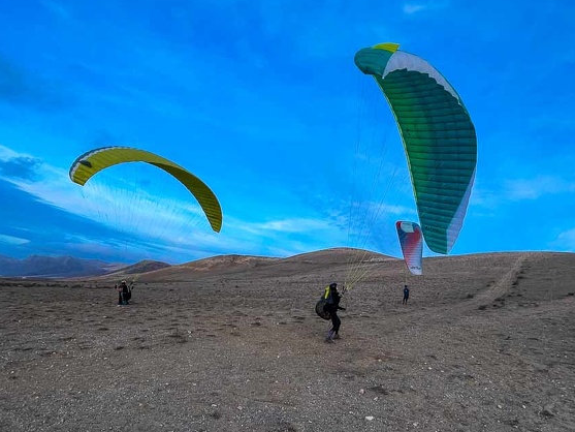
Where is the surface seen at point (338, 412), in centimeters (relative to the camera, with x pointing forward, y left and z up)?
(613, -91, -354)

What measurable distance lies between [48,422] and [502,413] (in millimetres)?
7770

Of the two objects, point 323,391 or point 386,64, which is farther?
point 386,64

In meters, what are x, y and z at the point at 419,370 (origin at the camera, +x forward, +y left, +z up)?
(8.40, -3.26, -3.82)

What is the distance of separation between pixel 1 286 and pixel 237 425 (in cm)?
2373

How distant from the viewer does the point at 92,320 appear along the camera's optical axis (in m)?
12.9

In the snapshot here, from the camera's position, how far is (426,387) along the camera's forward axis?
24.2 feet

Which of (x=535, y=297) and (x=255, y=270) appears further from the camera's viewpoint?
(x=255, y=270)

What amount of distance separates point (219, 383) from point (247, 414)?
145cm

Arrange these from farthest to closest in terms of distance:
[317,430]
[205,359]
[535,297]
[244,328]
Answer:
[535,297], [244,328], [205,359], [317,430]

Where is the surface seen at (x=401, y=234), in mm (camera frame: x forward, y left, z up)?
(13667, -4390, -750)

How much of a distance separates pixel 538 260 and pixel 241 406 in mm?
41368

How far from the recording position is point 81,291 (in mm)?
23820

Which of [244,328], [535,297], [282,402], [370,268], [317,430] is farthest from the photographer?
[370,268]

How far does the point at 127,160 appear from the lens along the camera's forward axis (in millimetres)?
12837

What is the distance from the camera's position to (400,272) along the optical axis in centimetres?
3489

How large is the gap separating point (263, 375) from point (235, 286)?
20439mm

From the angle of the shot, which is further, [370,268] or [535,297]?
[370,268]

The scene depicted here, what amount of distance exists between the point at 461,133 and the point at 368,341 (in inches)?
262

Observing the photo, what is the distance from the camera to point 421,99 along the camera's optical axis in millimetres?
9899

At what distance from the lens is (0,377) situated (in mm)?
7221

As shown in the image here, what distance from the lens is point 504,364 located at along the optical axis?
29.3ft

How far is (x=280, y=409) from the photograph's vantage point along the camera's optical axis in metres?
6.18
